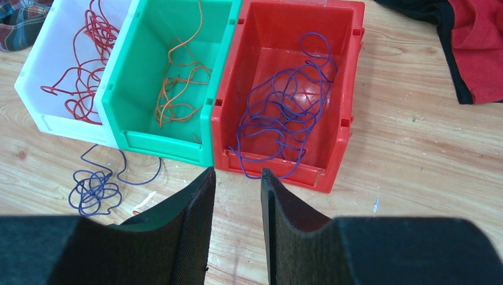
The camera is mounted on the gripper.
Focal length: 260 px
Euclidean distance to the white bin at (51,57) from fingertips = 314 mm
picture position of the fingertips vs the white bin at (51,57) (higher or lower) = lower
